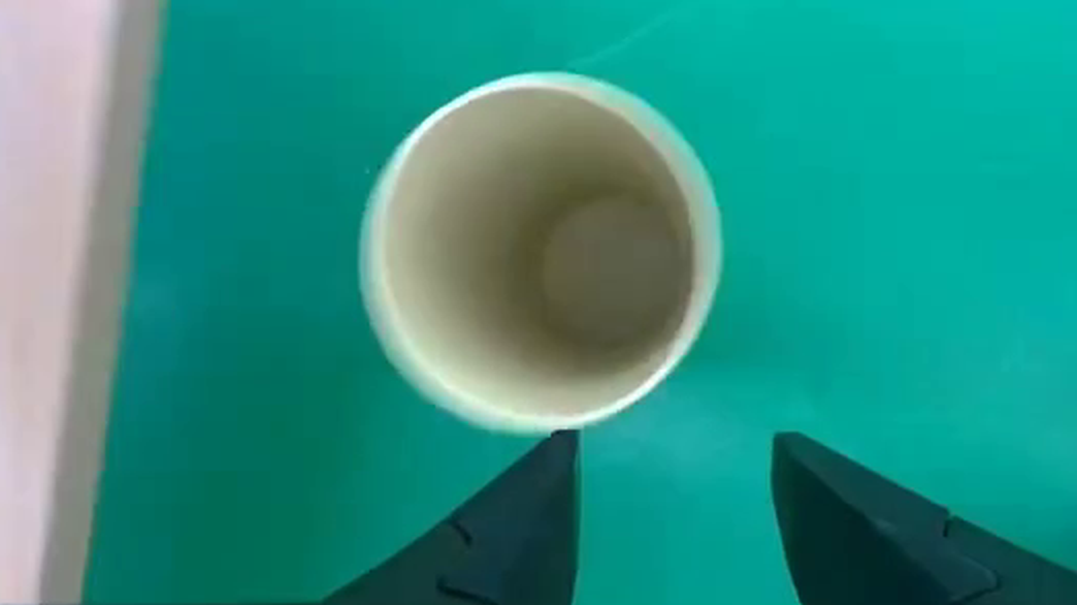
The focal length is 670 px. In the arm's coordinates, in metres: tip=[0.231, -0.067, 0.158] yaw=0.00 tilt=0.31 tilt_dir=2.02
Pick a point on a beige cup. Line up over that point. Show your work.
Beige cup: at (599, 273)
Where the gripper would land: (715, 362)
Offset right in the image ≈ -0.048 m
Offset up in the image ≈ 0.036 m
Image right, in the arm's axes = (cos(yaw), sin(yaw)) = (cos(0.00), sin(0.00)) = (1.000, 0.000)
Image up, in the arm's axes = (-sin(yaw), cos(yaw)) = (0.000, 1.000)
Move = offset right × image right + offset up × image up = -0.048 × (1.000, 0.000) + 0.036 × (0.000, 1.000) = (-0.048, 0.036) m
Goal = tip + move = (0.231, -0.067) + (-0.048, 0.036) = (0.183, -0.031) m
Length of the move = √((-0.048)² + 0.036²) = 0.060 m
Lined up before the move (within 0.02 m)? 0.060 ≥ 0.02, so no
